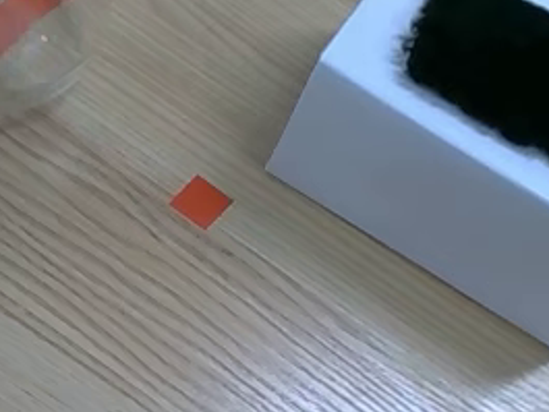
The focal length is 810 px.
What distance separates the spot at pixel (332,201) from the camera, in centimeters? No need to be exact. Return JSON.
Answer: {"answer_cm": 34}
What is the distance between the spot at pixel (195,123) and the spot at pixel (332,201), measured point to point, in centimeters? No need to be exact. Return JSON.
Answer: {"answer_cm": 7}
So how far away from us is the spot at pixel (123,307) in this picture, in centimeters? No need to be exact. Return JSON.
Answer: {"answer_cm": 31}
Give the depth of the spot at pixel (195,123) relative to the camera. I need it in centimeters. No need to be exact. Return JSON.
Answer: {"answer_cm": 36}
In this picture, how far from the camera is the spot at pixel (535,406), in centimeters? No need to be exact. Return JSON.
Answer: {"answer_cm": 33}
Report the depth value at the spot at pixel (143,303). I need it in centimeters. No need to be exact. Return JSON.
Answer: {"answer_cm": 31}
